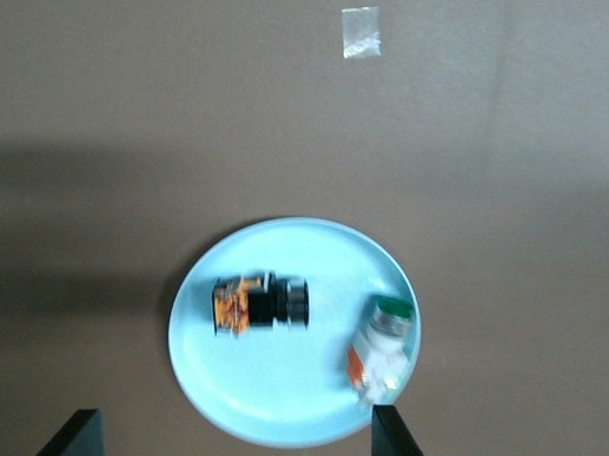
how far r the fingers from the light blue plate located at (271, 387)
about 0.199 m
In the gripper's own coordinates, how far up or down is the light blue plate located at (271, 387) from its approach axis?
down: 0.066 m
